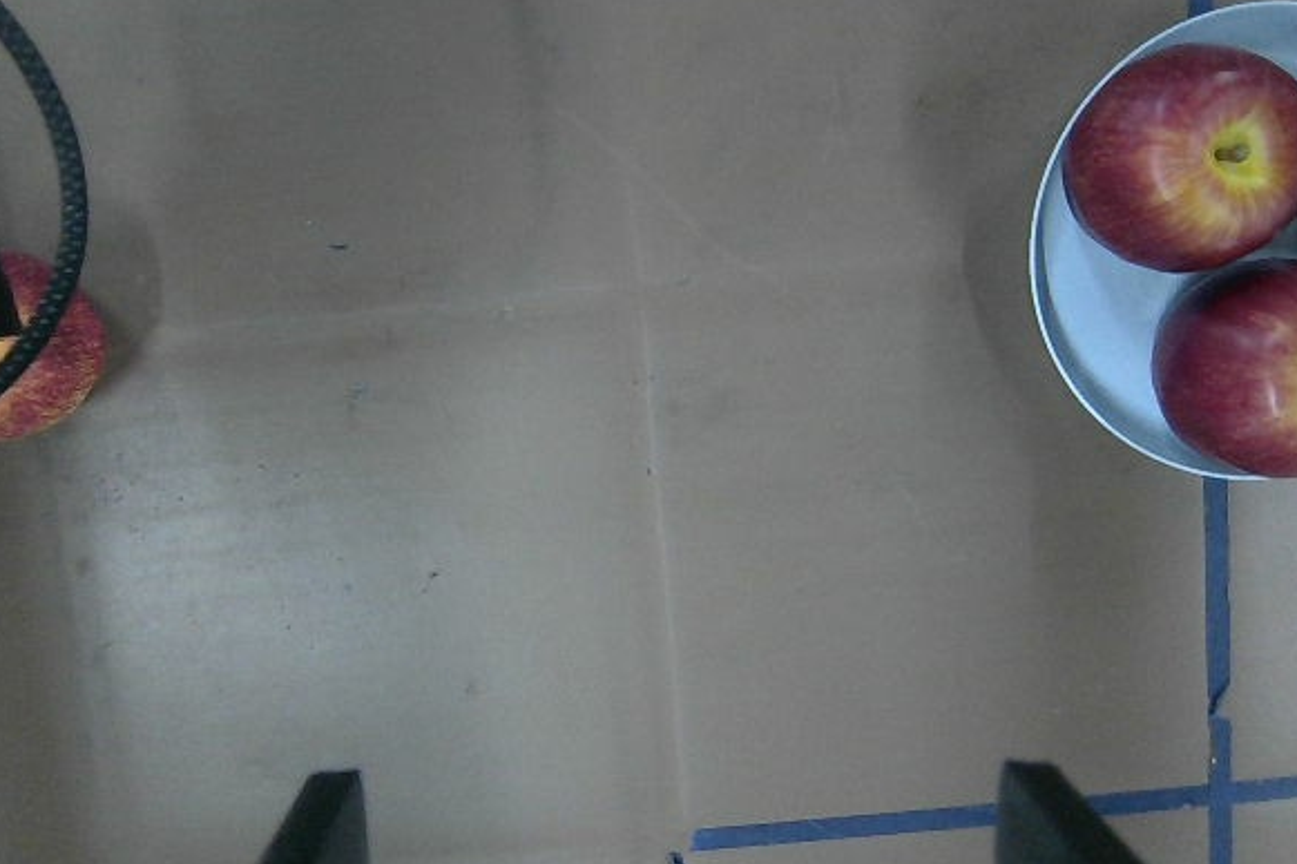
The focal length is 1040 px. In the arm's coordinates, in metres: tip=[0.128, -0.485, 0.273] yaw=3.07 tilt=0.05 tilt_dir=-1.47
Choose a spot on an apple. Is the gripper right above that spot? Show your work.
Apple: pixel (1186, 155)
Going straight down, the gripper lands at: (638, 522)
Gap right in the image ~ 0.182 m
Gap up in the image ~ 0.131 m
Image right, in the arm's axes = (cos(yaw), sin(yaw)) = (cos(3.07), sin(3.07)) = (-0.997, 0.072)
Image up, in the arm's axes = (-sin(yaw), cos(yaw)) = (-0.072, -0.997)
Move = gap right * image right + gap up * image up = 0.182 * (-0.997, 0.072) + 0.131 * (-0.072, -0.997) = (-0.191, -0.118) m
New position = tip + move = (0.128, -0.485) + (-0.191, -0.118) = (-0.063, -0.603) m
Distance to move = sqrt((-0.191)**2 + (-0.118)**2) = 0.225 m
Lined up (within 0.02 m)? 0.225 >= 0.02, so no
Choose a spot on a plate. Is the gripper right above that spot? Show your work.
Plate: pixel (1101, 304)
Going straight down, the gripper lands at: (638, 522)
Gap right in the image ~ 0.185 m
Gap up in the image ~ 0.085 m
Image right, in the arm's axes = (cos(yaw), sin(yaw)) = (cos(3.07), sin(3.07)) = (-0.997, 0.072)
Image up, in the arm's axes = (-sin(yaw), cos(yaw)) = (-0.072, -0.997)
Move = gap right * image right + gap up * image up = 0.185 * (-0.997, 0.072) + 0.085 * (-0.072, -0.997) = (-0.191, -0.071) m
New position = tip + move = (0.128, -0.485) + (-0.191, -0.071) = (-0.063, -0.556) m
Distance to move = sqrt((-0.191)**2 + (-0.071)**2) = 0.204 m
Lined up (within 0.02 m)? 0.204 >= 0.02, so no
